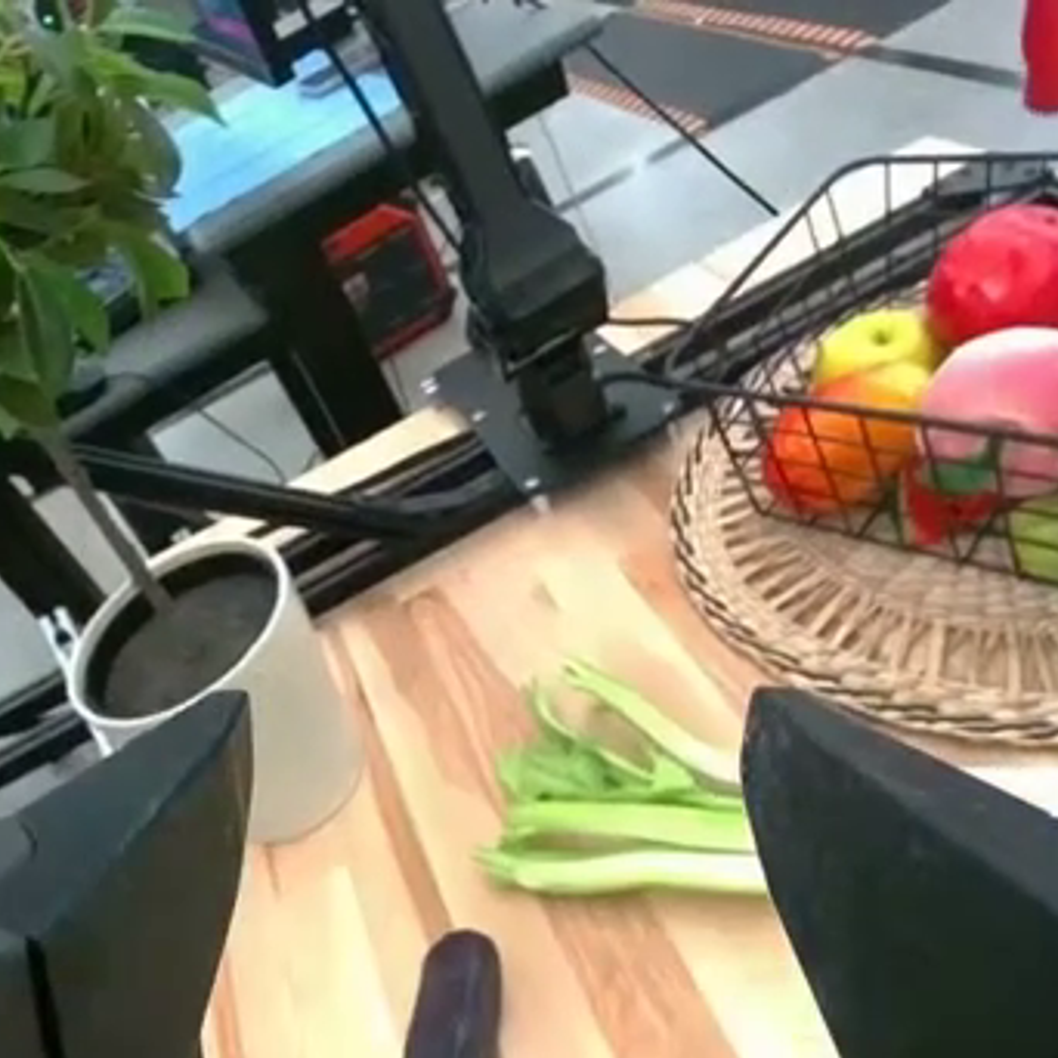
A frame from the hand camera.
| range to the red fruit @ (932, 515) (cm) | 51.6 |
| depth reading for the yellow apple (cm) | 54.1 |
